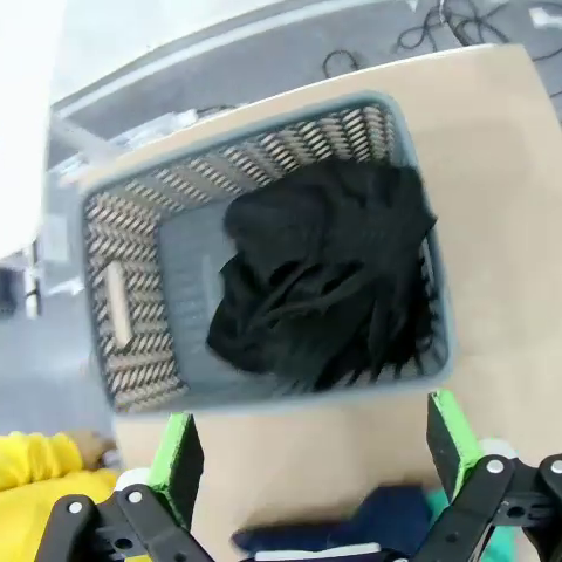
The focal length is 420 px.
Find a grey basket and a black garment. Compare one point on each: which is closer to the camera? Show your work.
Grey basket: at (156, 242), depth ≈ 46.4 cm
Black garment: at (326, 301), depth ≈ 29.7 cm
Comparison: 29.7 < 46.4
Answer: black garment
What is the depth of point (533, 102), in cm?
38.3
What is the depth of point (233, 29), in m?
1.450
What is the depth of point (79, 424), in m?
1.563
